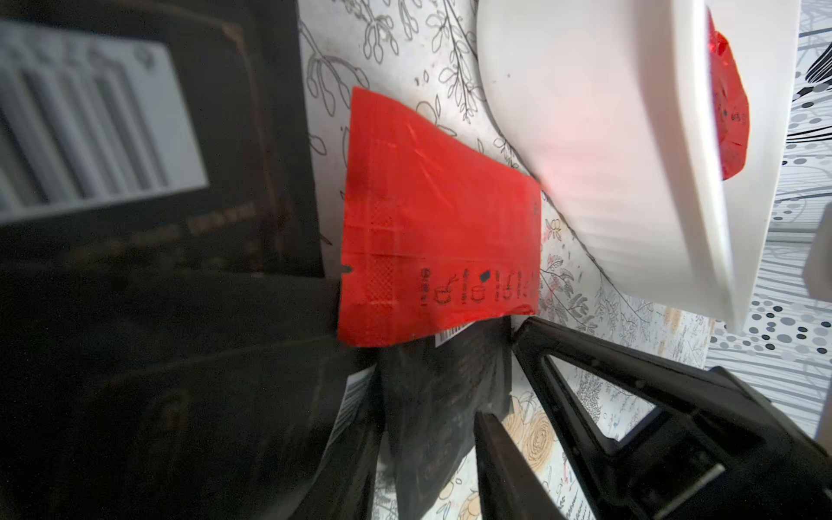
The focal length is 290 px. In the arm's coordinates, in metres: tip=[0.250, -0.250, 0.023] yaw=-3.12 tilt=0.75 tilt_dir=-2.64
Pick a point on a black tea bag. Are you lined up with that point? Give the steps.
Black tea bag: pixel (446, 383)
Going straight down, the gripper lands at: (420, 427)
Gap right in the picture ≈ 0.013 m
Gap up in the picture ≈ 0.010 m
Picture right, in the arm's axes = (cos(yaw), sin(yaw)) = (cos(-3.12), sin(-3.12)) = (-1.000, -0.022)
Picture up, in the arm's axes = (-sin(yaw), cos(yaw)) = (0.022, -1.000)
Move = gap right × picture right + gap up × picture up = 0.013 × (-1.000, -0.022) + 0.010 × (0.022, -1.000) = (-0.013, -0.010) m
Goal = tip + move = (0.250, -0.250) + (-0.013, -0.010) = (0.237, -0.260) m
Distance to move = √((-0.013)² + (-0.010)²) = 0.016 m
Lined up (within 0.02 m)? 0.016 < 0.02, so yes
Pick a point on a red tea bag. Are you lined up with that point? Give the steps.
Red tea bag: pixel (442, 233)
Going straight down, the gripper lands at: (420, 427)
Gap right in the picture ≈ 0.002 m
Gap up in the picture ≈ 0.059 m
Picture right, in the arm's axes = (cos(yaw), sin(yaw)) = (cos(-3.12), sin(-3.12)) = (-1.000, -0.022)
Picture up, in the arm's axes = (-sin(yaw), cos(yaw)) = (0.022, -1.000)
Move = gap right × picture right + gap up × picture up = 0.002 × (-1.000, -0.022) + 0.059 × (0.022, -1.000) = (-0.001, -0.059) m
Goal = tip + move = (0.250, -0.250) + (-0.001, -0.059) = (0.249, -0.309) m
Distance to move = √((-0.001)² + (-0.059)²) = 0.059 m
Lined up (within 0.02 m)? 0.059 ≥ 0.02, so no
